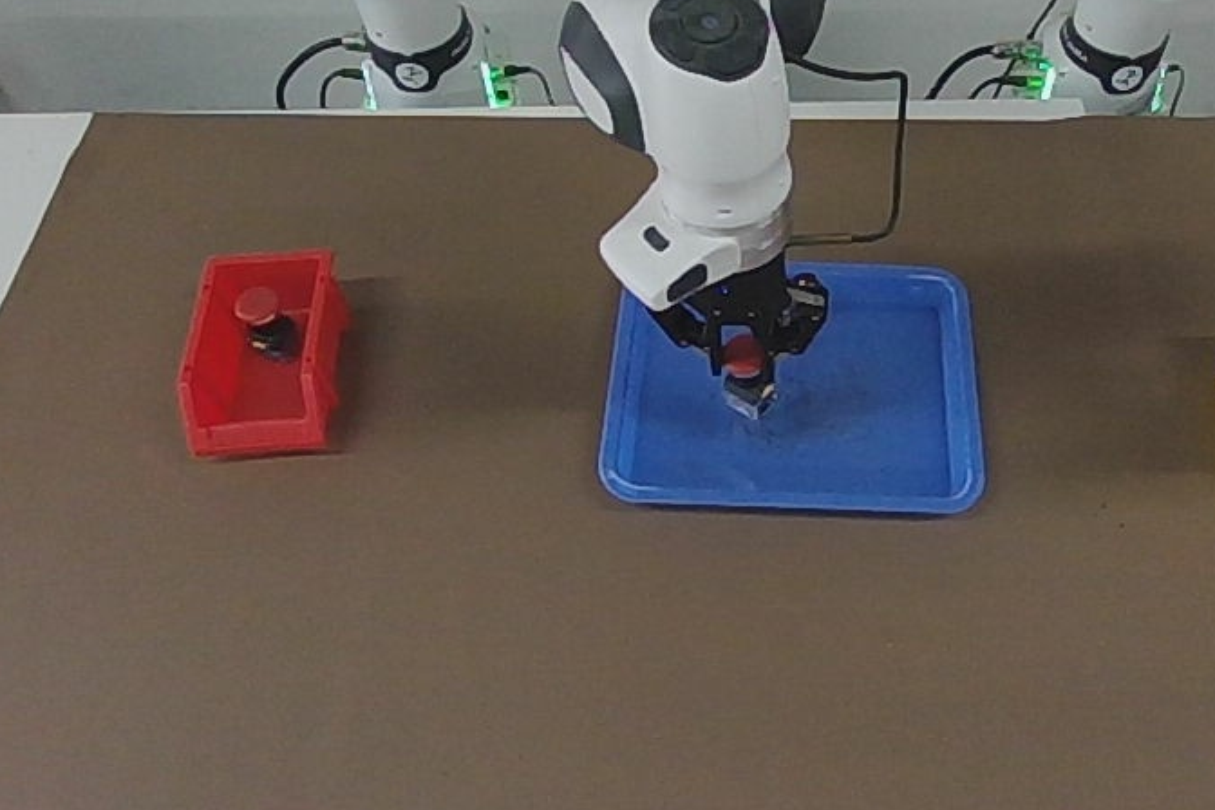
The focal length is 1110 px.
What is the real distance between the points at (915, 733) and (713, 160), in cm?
48.3
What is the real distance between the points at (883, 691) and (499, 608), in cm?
31.7
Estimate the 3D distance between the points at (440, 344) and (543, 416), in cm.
13.3
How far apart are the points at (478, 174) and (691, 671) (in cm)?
58.9
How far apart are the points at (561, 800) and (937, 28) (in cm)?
149.6
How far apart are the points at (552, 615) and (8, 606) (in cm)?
44.1
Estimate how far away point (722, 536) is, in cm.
94.8
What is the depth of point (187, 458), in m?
0.974
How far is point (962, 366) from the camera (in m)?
1.039
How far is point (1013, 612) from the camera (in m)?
0.917
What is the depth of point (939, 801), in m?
0.830
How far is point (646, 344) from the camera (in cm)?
105.4
